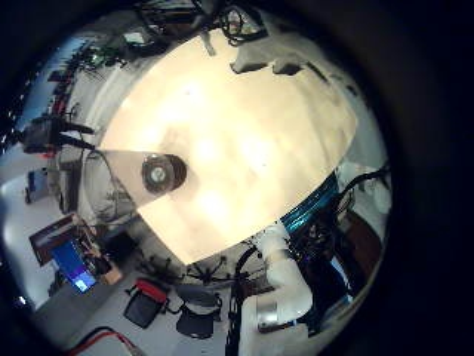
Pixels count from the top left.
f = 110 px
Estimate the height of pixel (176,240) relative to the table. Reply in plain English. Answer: Its height is 0.0 cm.
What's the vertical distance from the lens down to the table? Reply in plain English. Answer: It's 34.3 cm up.
